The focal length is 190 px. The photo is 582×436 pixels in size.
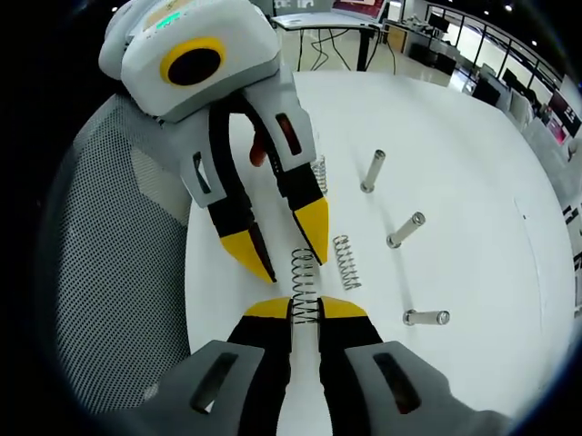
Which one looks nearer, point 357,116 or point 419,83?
point 357,116

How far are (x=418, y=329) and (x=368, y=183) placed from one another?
6.64 inches

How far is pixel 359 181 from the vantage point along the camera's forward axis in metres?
0.226

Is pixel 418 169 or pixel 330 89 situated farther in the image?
pixel 330 89

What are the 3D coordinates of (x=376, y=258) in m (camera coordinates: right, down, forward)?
(0.079, 0.042, 0.180)

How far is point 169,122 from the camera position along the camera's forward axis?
85 mm

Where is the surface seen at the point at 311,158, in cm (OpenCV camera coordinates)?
(0.8, -3.4, 10.9)

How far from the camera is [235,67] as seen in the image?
0.062m

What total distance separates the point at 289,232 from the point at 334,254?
0.051 m

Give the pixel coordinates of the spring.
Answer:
(302, 272)

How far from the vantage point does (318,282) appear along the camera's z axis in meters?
0.173

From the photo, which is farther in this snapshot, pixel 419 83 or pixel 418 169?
pixel 419 83

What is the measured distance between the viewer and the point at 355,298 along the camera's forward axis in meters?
0.164

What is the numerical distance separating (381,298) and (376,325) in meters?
0.027

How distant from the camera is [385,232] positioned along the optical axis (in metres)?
0.193

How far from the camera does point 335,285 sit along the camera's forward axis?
171 millimetres

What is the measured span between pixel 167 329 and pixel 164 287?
2.04 inches

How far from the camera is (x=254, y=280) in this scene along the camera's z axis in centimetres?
17.7
